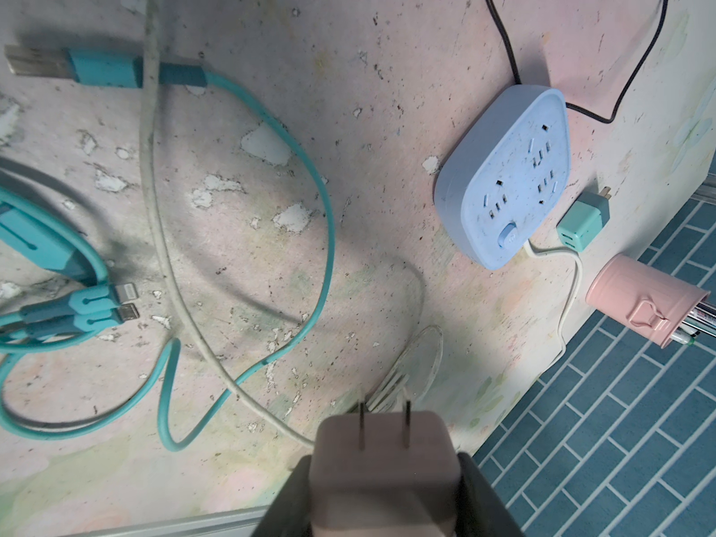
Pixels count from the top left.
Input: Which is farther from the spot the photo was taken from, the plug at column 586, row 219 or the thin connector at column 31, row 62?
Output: The plug.
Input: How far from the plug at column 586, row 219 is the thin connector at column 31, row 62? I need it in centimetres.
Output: 37.9 cm.
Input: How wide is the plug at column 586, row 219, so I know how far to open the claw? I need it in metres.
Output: 0.038 m.
